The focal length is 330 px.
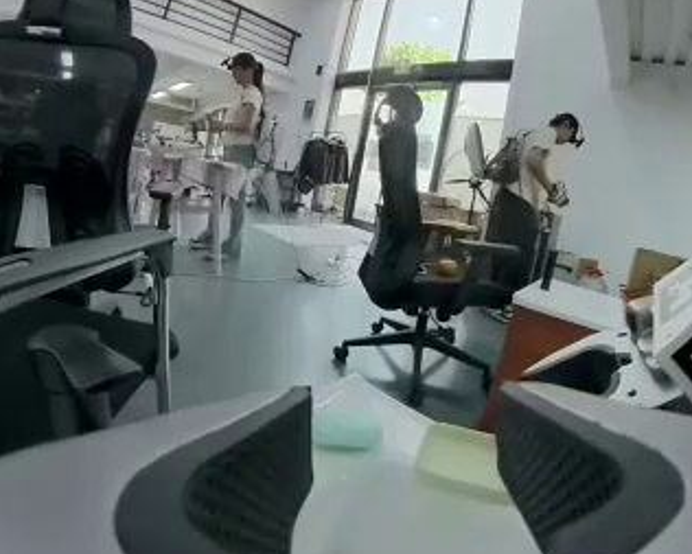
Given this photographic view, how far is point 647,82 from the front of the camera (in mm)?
2155

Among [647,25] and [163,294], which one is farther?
[647,25]

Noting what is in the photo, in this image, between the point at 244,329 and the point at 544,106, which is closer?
the point at 244,329

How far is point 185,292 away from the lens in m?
1.925

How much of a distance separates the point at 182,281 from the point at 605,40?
365.9cm

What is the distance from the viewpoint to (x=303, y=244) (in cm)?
371.8

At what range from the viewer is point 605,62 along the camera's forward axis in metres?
2.403

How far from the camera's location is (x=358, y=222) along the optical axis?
5.585m

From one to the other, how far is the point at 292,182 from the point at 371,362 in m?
5.270

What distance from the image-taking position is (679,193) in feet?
7.083

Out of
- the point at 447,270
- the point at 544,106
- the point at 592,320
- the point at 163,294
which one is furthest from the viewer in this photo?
the point at 544,106

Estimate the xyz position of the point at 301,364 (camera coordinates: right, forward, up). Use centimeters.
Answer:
(-19.6, 144.1, -37.7)

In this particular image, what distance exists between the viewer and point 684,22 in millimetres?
1294

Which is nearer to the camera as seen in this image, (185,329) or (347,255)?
(185,329)

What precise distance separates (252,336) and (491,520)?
1.454 metres

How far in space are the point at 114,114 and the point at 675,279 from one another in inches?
39.12

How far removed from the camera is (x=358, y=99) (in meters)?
5.416

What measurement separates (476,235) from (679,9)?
2871 millimetres

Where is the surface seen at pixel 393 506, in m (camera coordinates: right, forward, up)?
(0.038, 0.296, -0.226)

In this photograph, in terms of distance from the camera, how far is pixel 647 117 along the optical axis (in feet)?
7.361

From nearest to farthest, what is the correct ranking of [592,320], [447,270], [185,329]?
[592,320], [447,270], [185,329]

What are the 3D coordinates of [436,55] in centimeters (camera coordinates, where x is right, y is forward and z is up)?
(128.9, 419.9, 336.1)

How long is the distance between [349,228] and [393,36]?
3449 millimetres
